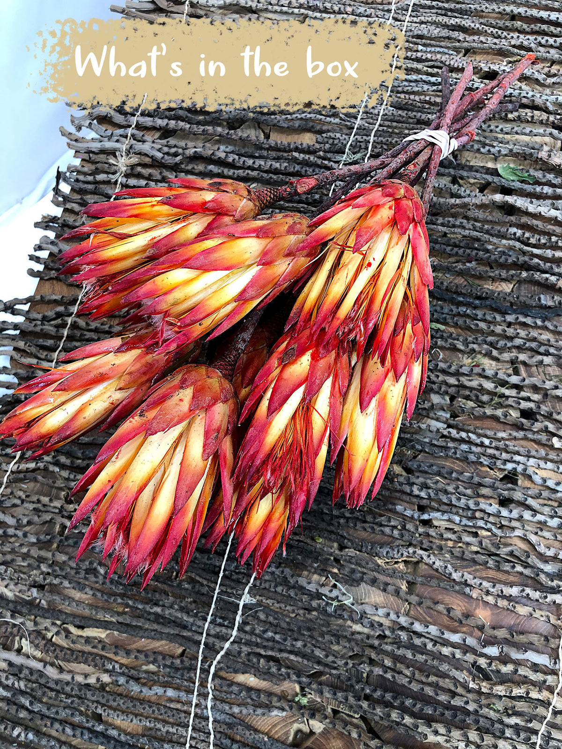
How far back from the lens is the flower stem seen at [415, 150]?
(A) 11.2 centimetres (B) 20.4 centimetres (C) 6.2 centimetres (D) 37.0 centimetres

D

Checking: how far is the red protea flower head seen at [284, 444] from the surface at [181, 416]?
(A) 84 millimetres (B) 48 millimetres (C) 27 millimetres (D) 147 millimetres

B

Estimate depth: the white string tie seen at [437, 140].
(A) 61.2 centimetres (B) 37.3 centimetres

B

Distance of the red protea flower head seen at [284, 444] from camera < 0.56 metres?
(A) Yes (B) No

A

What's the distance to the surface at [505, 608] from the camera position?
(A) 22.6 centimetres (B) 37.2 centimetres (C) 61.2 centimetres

B

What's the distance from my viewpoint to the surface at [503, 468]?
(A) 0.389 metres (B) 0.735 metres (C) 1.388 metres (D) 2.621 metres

A

